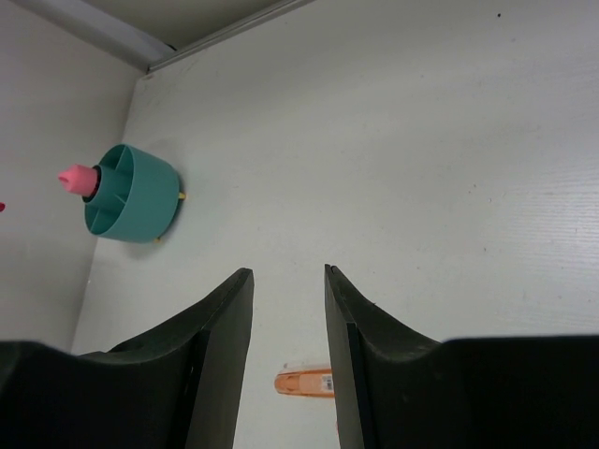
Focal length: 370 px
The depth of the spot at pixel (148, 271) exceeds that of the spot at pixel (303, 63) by 11.3 cm.
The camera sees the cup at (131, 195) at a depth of 51.5 cm.
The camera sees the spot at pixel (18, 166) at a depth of 67.3 cm.
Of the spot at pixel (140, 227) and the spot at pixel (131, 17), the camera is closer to the spot at pixel (140, 227).
